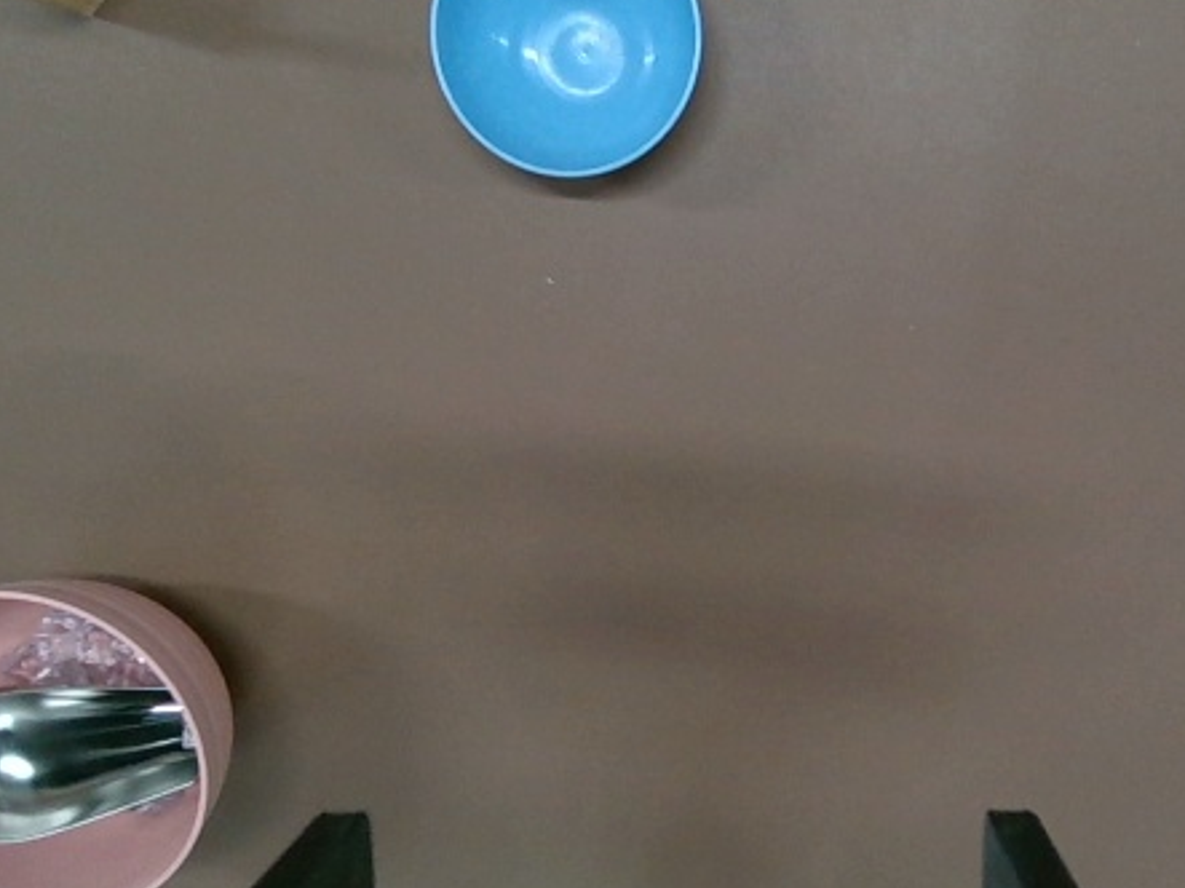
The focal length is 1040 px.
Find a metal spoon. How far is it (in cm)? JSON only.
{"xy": [17, 763], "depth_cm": 58.6}
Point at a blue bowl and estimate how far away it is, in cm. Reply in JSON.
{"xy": [563, 14], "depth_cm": 54.5}
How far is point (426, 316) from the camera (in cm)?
59.3
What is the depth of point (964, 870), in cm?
66.4
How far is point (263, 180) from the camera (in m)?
0.58
